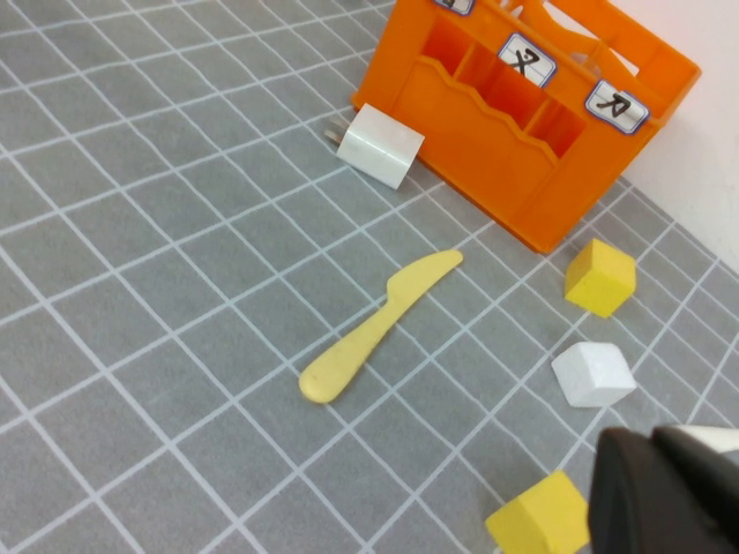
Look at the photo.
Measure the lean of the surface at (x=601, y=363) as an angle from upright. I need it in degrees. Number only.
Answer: 85
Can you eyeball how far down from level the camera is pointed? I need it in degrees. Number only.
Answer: 44
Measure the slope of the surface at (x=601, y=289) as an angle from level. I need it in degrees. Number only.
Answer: 86
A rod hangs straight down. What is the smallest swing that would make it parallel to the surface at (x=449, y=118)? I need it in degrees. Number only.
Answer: 1
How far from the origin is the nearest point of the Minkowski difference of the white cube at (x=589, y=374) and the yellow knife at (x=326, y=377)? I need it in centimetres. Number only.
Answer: 8.5
